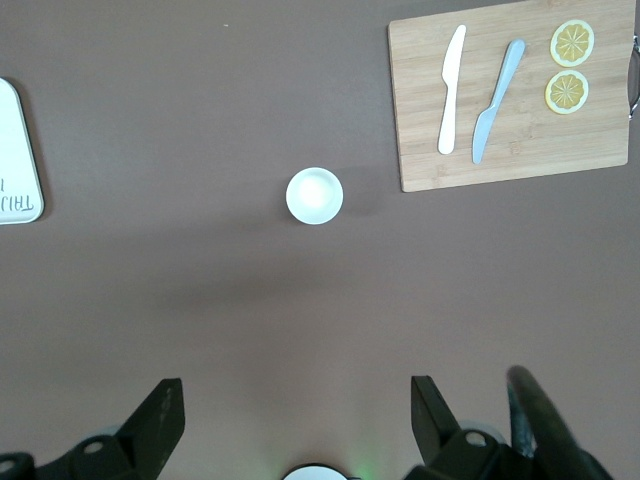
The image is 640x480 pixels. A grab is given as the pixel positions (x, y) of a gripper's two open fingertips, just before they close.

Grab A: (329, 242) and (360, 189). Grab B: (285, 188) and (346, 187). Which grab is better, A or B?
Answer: B

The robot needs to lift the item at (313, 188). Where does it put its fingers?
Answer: [[304, 163], [313, 226]]

